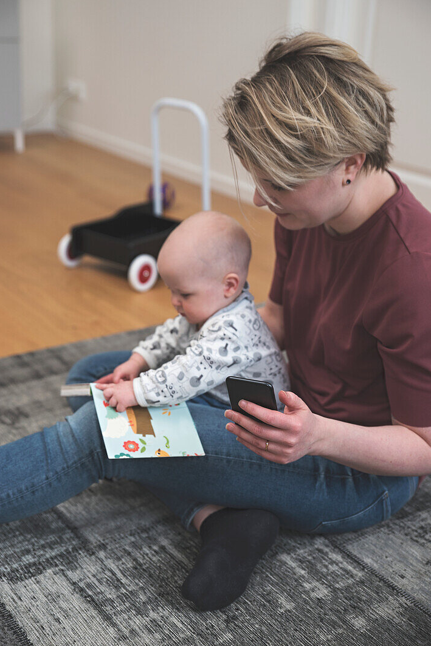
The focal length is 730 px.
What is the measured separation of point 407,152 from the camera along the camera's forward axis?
2.72 metres

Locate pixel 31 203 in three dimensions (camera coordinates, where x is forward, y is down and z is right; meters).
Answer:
(3.27, -0.53, -0.82)

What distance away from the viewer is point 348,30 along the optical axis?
2.82 metres

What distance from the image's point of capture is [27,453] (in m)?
1.10

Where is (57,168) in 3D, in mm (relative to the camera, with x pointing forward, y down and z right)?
(3865, -820, -836)

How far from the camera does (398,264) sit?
101 cm

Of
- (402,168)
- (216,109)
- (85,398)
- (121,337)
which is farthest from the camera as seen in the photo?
(402,168)

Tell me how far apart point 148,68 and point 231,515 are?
123 inches

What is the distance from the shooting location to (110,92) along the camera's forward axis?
162 inches

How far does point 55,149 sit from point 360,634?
3.71 m

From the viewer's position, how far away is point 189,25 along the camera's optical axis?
3.46m

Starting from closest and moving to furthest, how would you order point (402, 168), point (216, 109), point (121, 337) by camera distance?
point (216, 109)
point (121, 337)
point (402, 168)

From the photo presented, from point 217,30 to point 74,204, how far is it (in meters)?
1.02

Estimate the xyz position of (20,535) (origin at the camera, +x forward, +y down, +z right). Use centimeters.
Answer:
(121, 35, -32)

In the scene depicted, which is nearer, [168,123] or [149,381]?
[149,381]

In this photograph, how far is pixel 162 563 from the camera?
116cm

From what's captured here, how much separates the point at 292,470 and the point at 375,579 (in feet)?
0.72

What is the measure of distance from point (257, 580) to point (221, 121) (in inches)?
27.1

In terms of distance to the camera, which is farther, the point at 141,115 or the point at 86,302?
the point at 141,115

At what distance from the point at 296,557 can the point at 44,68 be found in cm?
404

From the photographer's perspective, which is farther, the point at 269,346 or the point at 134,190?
the point at 134,190

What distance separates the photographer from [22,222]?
3027 millimetres

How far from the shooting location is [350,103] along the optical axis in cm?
93
